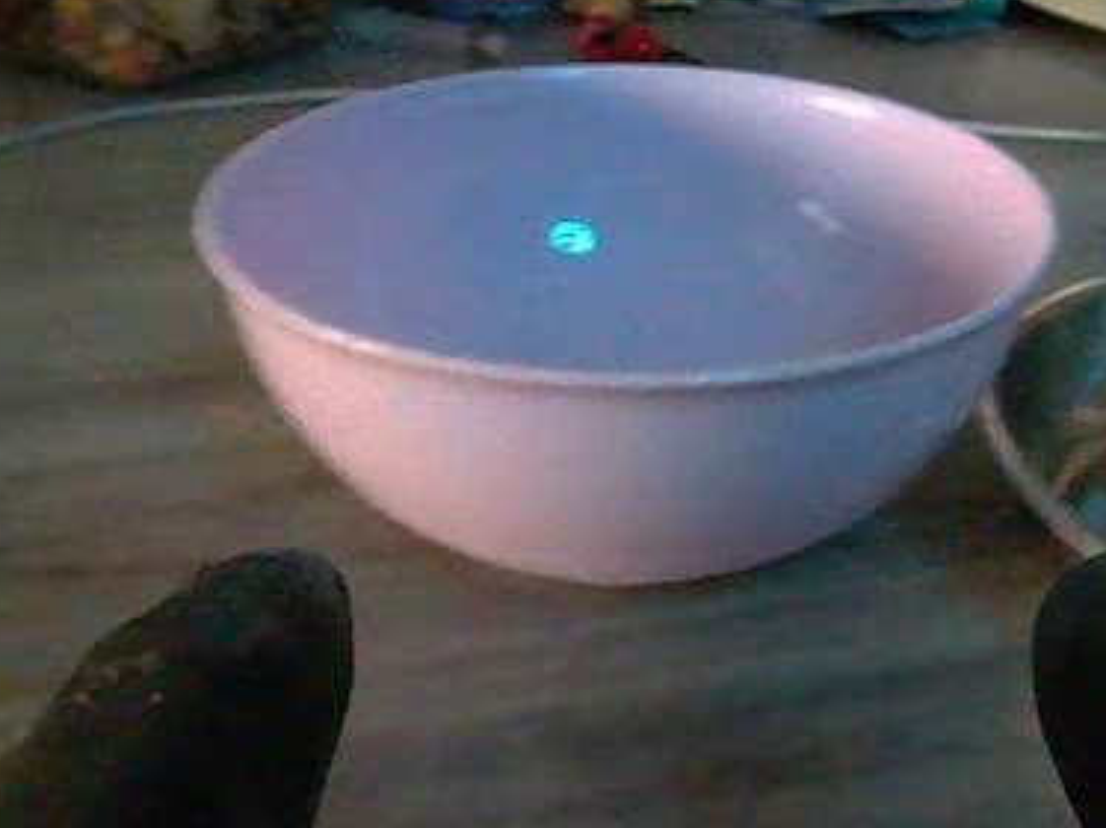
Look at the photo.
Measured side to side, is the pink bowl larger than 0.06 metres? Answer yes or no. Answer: Yes.
